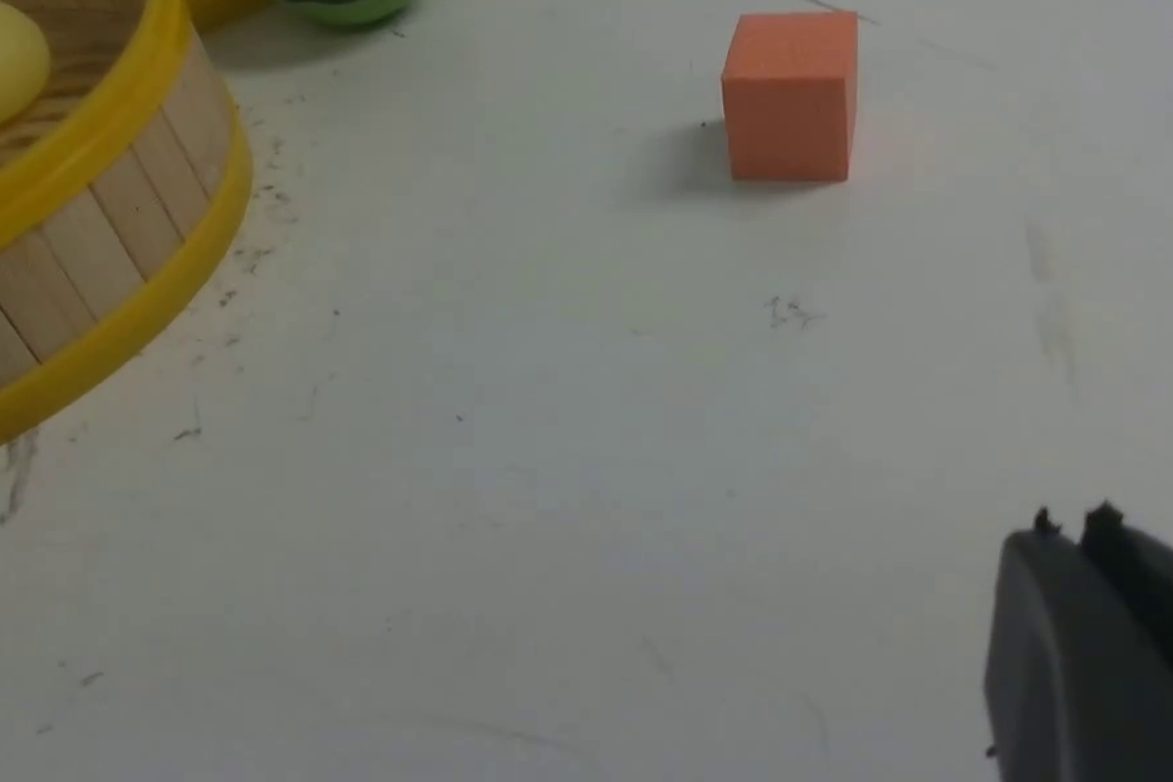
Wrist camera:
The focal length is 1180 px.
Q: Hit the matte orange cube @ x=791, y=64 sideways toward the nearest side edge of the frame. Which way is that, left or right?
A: right
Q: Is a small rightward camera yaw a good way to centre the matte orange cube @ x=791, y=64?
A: yes
